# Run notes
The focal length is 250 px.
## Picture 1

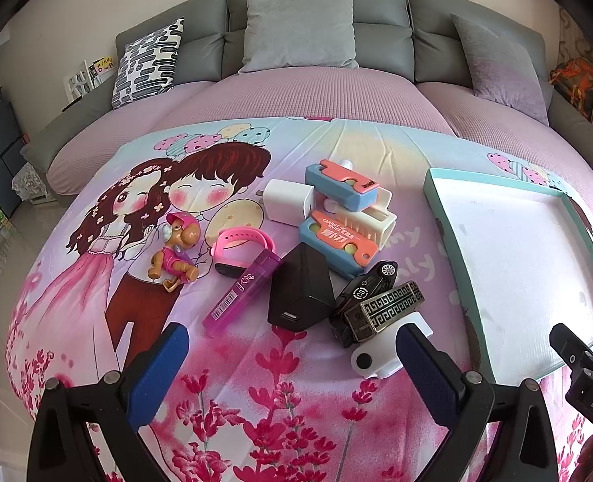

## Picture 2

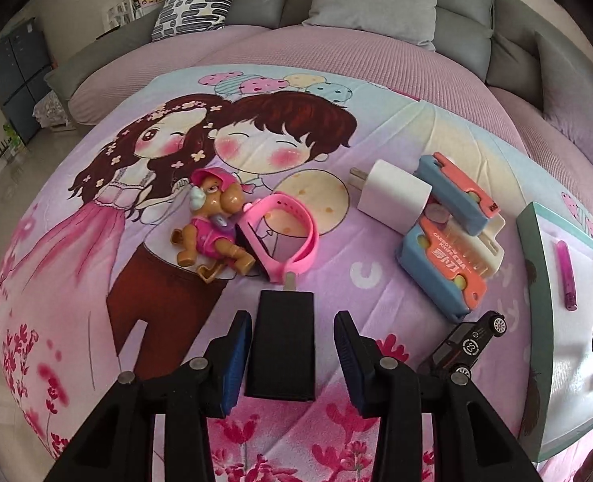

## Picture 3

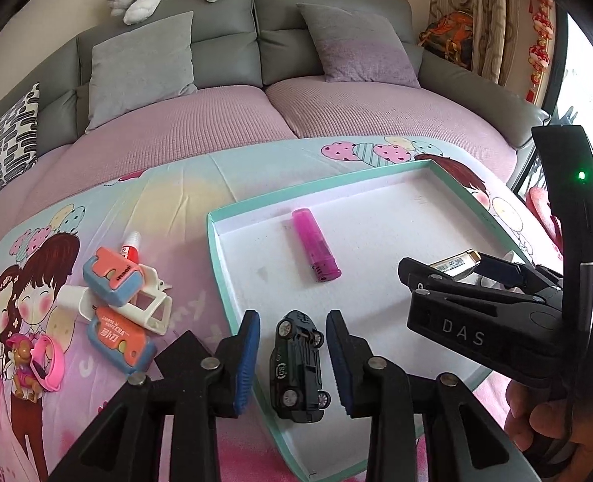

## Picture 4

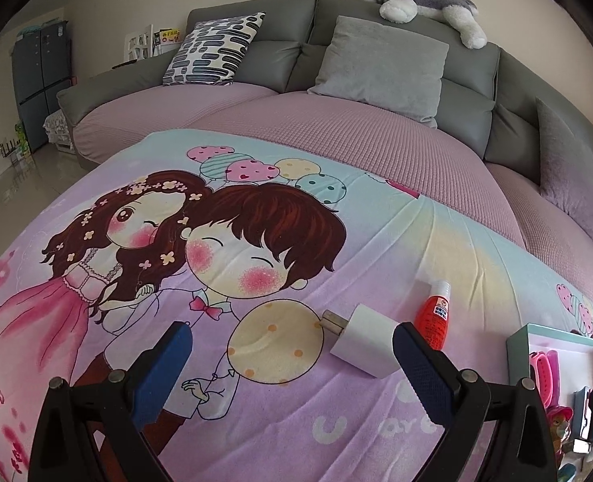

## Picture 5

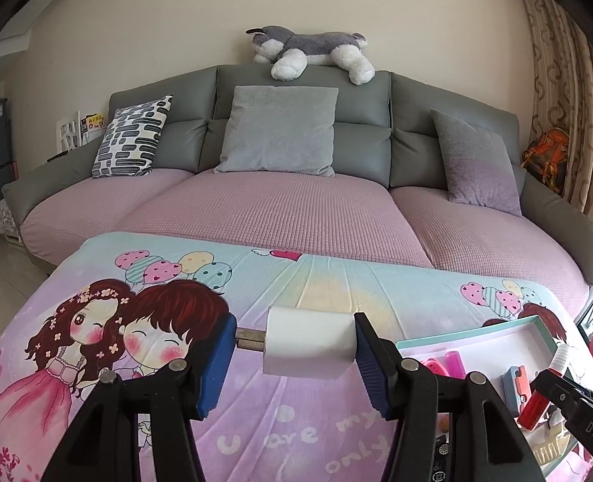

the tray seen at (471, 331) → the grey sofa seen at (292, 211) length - 42.7 cm.
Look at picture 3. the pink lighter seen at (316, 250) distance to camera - 21.0 cm.
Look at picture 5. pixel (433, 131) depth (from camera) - 84.2 cm.
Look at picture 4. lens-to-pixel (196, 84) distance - 75.5 cm.
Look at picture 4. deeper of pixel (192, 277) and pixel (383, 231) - Pixel (383, 231).
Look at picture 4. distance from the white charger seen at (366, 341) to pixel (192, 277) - 13.6 cm.
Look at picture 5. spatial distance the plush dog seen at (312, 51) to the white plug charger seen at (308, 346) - 117.0 cm.
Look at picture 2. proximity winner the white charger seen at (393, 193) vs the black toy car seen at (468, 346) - The black toy car.
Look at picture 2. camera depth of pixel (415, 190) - 14.2 cm.
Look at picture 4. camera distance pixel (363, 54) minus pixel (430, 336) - 43.2 cm.
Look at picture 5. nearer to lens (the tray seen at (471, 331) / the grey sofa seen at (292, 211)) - The tray.
